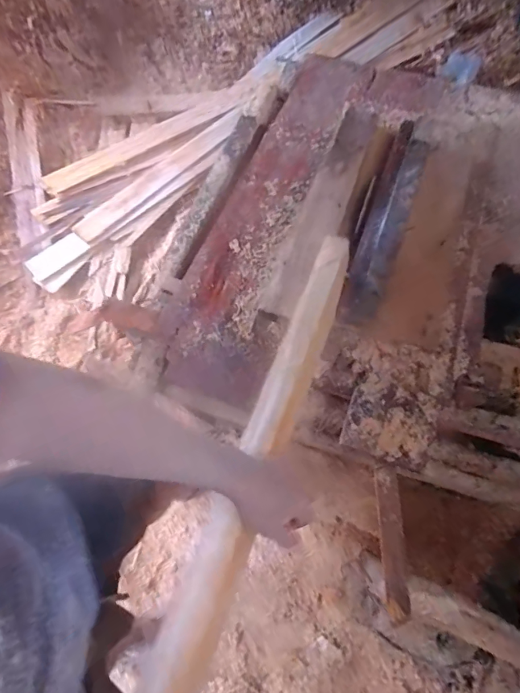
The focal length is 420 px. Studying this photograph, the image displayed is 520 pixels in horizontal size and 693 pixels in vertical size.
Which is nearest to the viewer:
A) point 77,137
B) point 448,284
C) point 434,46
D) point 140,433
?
point 140,433

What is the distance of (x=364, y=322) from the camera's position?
785 millimetres

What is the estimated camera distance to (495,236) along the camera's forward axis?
94.2cm

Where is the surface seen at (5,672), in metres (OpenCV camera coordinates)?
(-0.175, 0.224, 0.292)

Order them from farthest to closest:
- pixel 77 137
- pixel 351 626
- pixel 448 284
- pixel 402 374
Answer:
pixel 77 137
pixel 351 626
pixel 448 284
pixel 402 374

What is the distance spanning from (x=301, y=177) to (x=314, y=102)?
310mm

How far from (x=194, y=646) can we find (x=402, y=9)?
111.72 inches

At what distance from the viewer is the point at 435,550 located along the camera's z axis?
922 mm

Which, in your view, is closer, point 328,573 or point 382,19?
point 328,573

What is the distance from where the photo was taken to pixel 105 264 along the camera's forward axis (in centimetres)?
149.9

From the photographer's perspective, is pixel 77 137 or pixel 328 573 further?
pixel 77 137

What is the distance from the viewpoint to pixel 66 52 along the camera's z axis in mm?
1735

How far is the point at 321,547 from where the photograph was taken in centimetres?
107.6

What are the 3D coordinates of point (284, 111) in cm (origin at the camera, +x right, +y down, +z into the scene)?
(6.6, -63.7, 115.1)

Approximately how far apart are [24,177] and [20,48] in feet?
1.841

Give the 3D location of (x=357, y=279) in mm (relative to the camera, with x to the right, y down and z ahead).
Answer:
(183, -128, 803)

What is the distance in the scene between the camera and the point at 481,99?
1.164 meters

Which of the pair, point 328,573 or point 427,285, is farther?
point 328,573

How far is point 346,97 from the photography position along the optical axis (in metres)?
1.142

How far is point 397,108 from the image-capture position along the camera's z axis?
3.725 feet

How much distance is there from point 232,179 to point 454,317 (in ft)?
2.033

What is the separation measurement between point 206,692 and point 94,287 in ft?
4.017

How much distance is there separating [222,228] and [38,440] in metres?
0.714
